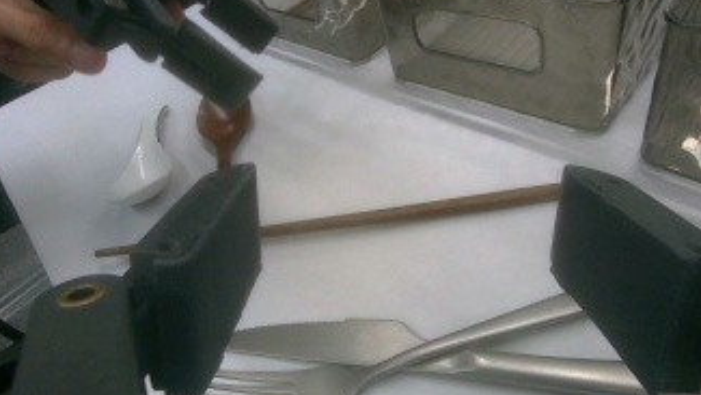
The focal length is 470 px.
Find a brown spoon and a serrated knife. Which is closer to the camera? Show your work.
Brown spoon: at (223, 124), depth: about 32.5 cm
Serrated knife: at (356, 339), depth: about 19.5 cm
Compare the depths: 19.5 < 32.5
Answer: serrated knife
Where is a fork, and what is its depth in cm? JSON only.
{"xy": [309, 393], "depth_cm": 18.1}
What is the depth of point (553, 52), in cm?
23.4
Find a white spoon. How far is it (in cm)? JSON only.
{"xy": [143, 178], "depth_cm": 31.1}
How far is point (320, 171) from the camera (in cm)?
28.5
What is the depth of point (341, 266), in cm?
22.9
